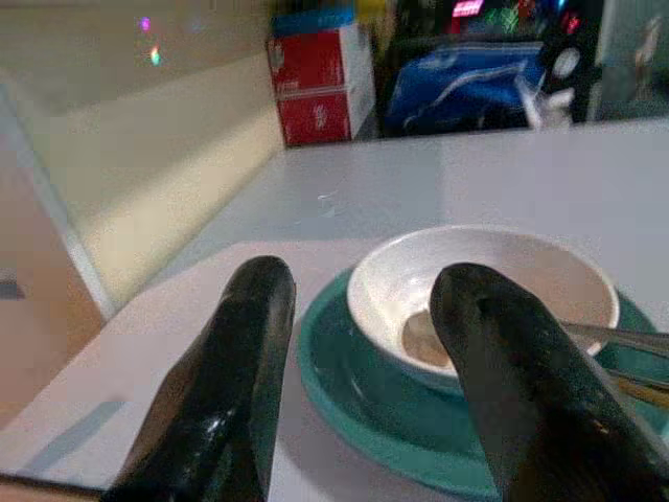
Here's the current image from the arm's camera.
Q1. How far into the scene is the point at (294, 38), counting from the camera?
A1. 30.5in

Q2. How far into the scene is the point at (330, 482), counting from the camera?
A2. 8.1in

Q3. How far into the scene is the point at (39, 237), counting from the camera?
A3. 13.4in

Q4. How far into the scene is the point at (429, 70), counting from the camera?
A4. 31.5in

Q5. How far into the scene is the point at (92, 214), counting from the camera?
A5. 14.9in

Q6. How far into the scene is the point at (181, 294), counting from the camera?
A6. 15.6in

